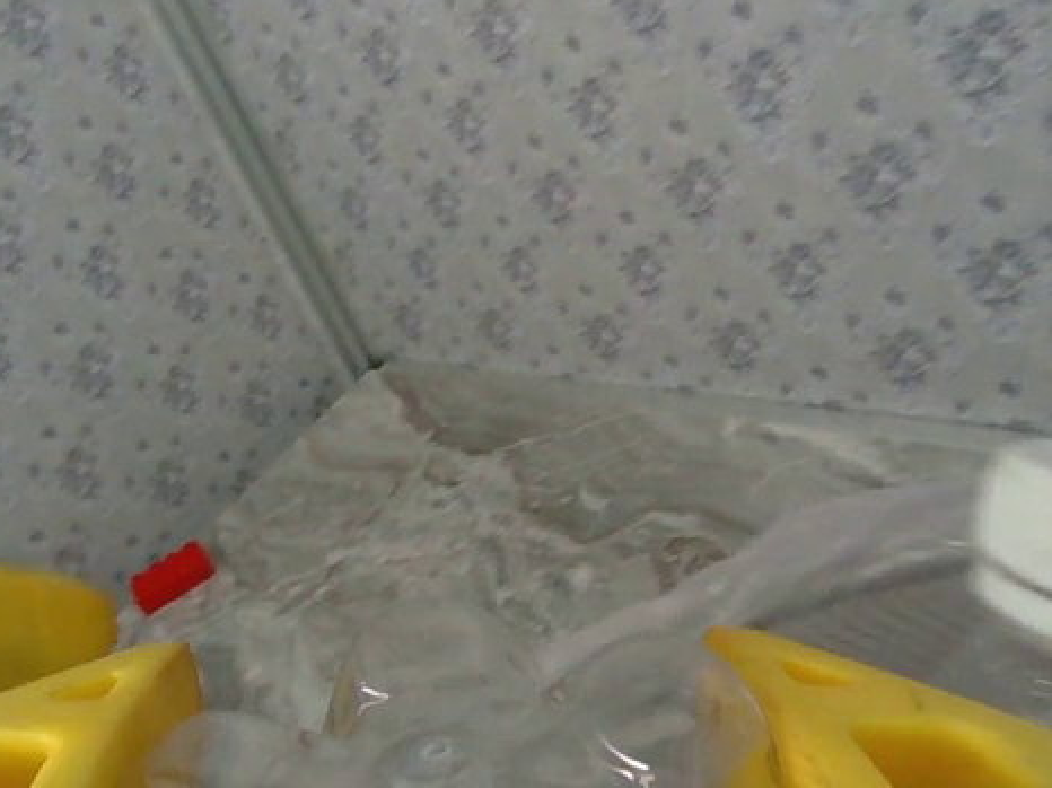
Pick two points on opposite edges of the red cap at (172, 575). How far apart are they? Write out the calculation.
True size ≈ 6.2 cm
Opposite edges: (136, 599), (207, 554)
Size in pixels = √((207 − 136)² + (599 − 554)²) = 84 px
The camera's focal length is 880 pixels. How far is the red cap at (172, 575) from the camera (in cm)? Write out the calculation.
Depth = focal length × true size / size in pixels = 880 × 6.2 / 84 = 65.0 cm
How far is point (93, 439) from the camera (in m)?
0.76
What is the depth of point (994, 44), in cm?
43.1
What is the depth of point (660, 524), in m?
0.54
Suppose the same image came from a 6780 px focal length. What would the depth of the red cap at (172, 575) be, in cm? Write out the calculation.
Depth = focal length × true size / size in pixels = 6780 × 6.2 / 84 = 500.4 cm
